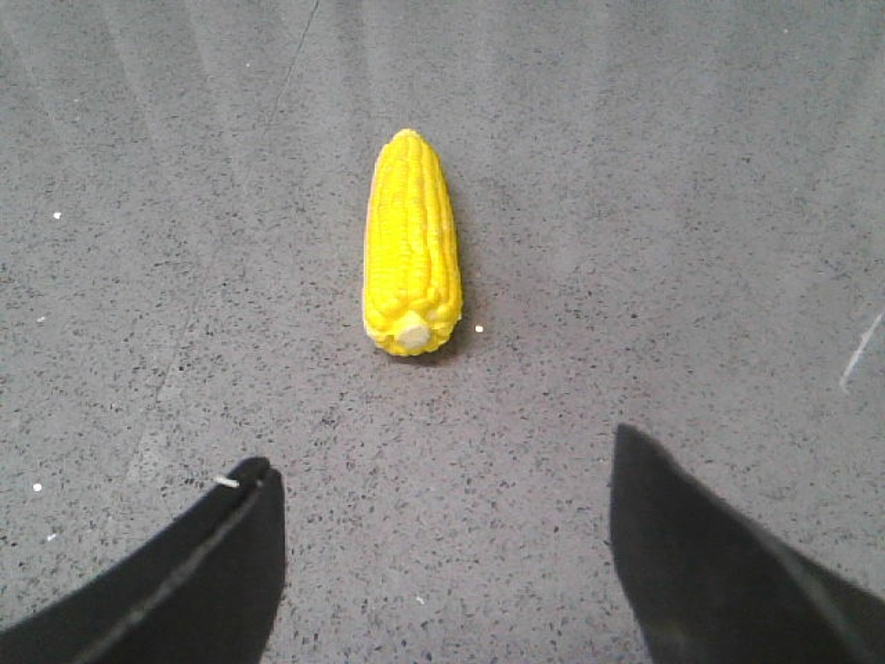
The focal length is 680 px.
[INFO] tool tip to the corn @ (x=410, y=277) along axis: 20.5 centimetres.
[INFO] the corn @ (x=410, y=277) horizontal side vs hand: Left.
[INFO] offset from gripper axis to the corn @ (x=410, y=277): Left by 1.8 centimetres, down by 2.3 centimetres.
